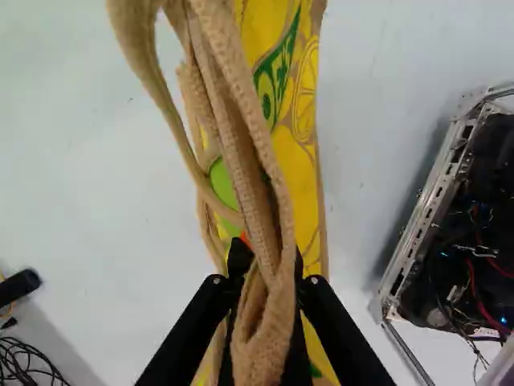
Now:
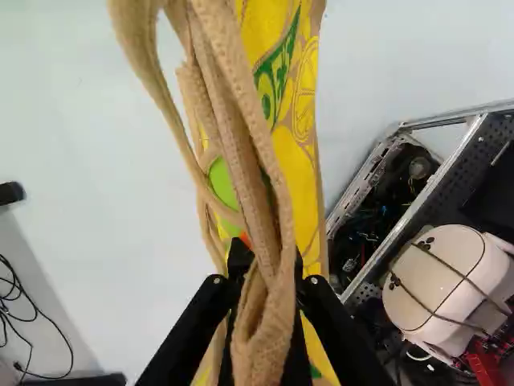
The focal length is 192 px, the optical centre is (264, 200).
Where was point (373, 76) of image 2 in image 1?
[421, 41]
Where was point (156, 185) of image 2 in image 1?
[180, 237]
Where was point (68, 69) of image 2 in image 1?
[54, 128]
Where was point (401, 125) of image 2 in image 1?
[487, 92]
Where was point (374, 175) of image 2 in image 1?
[461, 166]
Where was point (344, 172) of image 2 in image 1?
[408, 169]
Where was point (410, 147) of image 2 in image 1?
[504, 118]
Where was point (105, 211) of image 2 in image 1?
[130, 279]
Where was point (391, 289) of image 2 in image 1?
out of view
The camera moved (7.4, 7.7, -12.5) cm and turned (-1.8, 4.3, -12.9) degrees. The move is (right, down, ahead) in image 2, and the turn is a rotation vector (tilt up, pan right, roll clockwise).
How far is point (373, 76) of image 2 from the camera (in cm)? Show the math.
In image 1: (421, 41)
Lens distortion: too large to triangulate
Depth by eye: about 56.3 cm
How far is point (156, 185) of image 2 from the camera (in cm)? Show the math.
In image 1: (180, 237)
Lens distortion: small
Corrected for the turn = (180, 237) rotated by (1.8, -4.3, 12.9) degrees = (157, 210)
Disparity in y = 210 - 185 = 25 px
Pixels from centre = 210 - 200 = 10 px
Depth = (focal length * move down - pixels from centre * move ahead) / disparity = (192 * 7.7 - 10 * (-12.5)) / 25 = (1478.4 - (-125)) / 25 = 1603.4 / 25 = 64.1 cm
